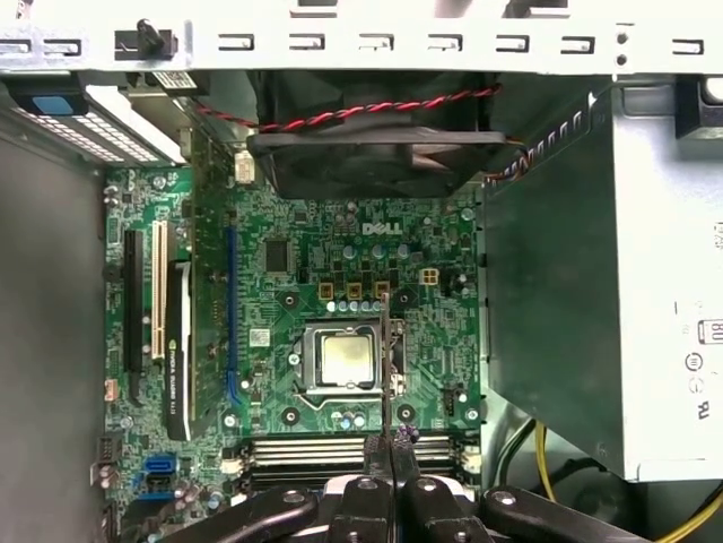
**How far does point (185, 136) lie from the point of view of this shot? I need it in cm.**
Roughly 22.8 cm.

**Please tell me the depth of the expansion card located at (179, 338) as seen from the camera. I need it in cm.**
Roughly 22.1 cm.

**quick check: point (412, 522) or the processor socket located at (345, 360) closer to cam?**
Point (412, 522).

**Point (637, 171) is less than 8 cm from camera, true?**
No.

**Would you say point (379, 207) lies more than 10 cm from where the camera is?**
Yes.

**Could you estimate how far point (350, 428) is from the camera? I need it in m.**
Roughly 0.293 m.

